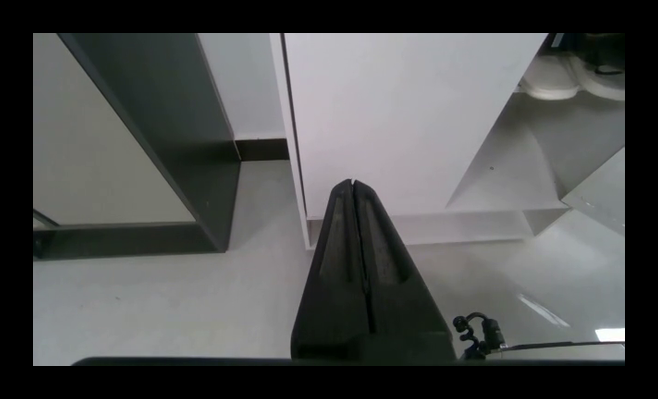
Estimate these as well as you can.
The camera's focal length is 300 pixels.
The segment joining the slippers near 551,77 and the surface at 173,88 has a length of 0.428 m.
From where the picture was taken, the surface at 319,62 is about 0.239 m away.
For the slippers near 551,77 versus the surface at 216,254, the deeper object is the surface at 216,254.
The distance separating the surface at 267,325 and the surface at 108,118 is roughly 0.353 m.
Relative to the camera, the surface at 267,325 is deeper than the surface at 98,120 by 0.198 m.
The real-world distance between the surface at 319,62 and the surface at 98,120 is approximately 0.212 m.
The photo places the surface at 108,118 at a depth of 0.276 m.
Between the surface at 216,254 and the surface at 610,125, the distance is 0.604 m.
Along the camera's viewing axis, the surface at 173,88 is 0.362 m out.
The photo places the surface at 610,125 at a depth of 0.378 m.
